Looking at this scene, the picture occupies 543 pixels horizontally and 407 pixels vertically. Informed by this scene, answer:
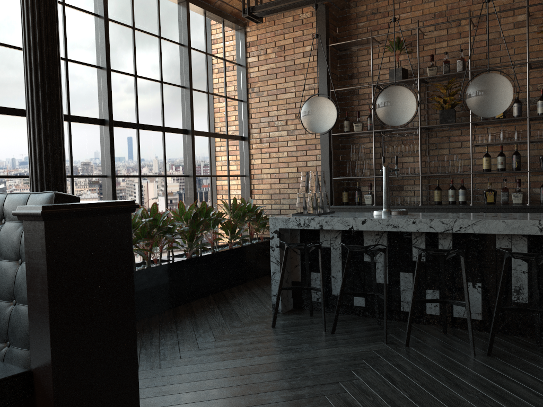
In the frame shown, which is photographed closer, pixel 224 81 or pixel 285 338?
pixel 285 338

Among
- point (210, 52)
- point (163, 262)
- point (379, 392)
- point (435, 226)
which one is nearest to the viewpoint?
point (379, 392)

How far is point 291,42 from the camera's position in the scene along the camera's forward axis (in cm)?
632

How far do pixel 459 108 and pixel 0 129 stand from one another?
4.85 m

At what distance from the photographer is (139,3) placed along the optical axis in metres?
5.09

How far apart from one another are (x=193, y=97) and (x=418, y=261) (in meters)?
3.57

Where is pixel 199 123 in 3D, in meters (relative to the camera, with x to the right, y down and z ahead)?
(-0.91, -1.01, 5.93)

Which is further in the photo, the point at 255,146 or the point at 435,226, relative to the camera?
the point at 255,146

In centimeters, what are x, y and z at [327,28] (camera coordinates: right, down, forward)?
(73, -228, 611)

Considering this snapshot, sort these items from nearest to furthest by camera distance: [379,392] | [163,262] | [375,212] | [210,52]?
[379,392] → [375,212] → [163,262] → [210,52]

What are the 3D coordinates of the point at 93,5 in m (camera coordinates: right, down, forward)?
(-1.73, -1.94, 4.58)

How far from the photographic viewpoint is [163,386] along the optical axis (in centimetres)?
286

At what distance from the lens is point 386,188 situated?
4126 mm

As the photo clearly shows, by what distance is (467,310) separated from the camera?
3.29 m

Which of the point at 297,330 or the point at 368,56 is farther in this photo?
the point at 368,56

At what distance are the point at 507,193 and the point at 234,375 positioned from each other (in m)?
3.82

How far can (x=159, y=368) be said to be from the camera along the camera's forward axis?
124 inches

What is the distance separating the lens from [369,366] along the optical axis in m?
3.07

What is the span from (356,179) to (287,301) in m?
2.51

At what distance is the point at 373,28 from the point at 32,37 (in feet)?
15.0

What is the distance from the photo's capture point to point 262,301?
191 inches

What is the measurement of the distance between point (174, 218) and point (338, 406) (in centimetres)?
276

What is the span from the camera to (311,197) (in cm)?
444
